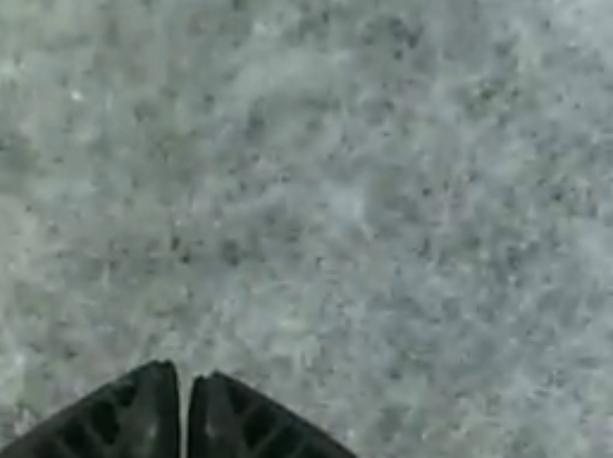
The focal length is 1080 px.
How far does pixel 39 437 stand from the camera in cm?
11.1

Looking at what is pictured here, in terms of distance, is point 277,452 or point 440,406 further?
point 440,406

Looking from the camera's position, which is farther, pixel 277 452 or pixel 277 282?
pixel 277 282

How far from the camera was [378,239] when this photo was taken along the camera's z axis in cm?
13.7

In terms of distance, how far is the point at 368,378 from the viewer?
0.461 feet

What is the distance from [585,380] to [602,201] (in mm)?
23

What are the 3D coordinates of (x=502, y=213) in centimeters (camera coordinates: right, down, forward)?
(2.4, -0.2, 13.8)

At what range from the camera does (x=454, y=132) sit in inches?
5.35

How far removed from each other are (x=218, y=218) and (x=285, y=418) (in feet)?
0.10

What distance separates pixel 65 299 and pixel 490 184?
56 millimetres

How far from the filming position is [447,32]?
0.13 meters

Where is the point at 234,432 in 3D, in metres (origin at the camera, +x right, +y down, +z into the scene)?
(-0.008, 0.022, 0.116)

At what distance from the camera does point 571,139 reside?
137 millimetres

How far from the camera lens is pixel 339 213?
13.7cm

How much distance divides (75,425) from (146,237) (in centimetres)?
3.0

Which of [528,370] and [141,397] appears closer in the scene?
[141,397]

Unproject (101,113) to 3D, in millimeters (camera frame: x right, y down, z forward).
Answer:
(-25, -14, 133)

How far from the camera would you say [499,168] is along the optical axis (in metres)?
0.14

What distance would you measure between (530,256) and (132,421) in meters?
0.06

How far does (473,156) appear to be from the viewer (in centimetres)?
13.7
